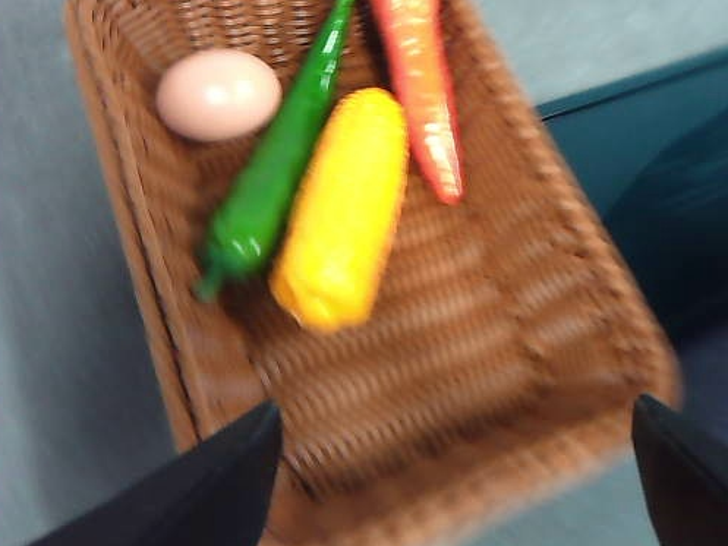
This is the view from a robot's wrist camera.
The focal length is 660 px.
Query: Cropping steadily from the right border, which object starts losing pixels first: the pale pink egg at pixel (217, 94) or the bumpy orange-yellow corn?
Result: the bumpy orange-yellow corn
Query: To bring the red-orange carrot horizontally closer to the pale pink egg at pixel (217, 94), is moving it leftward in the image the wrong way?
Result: no
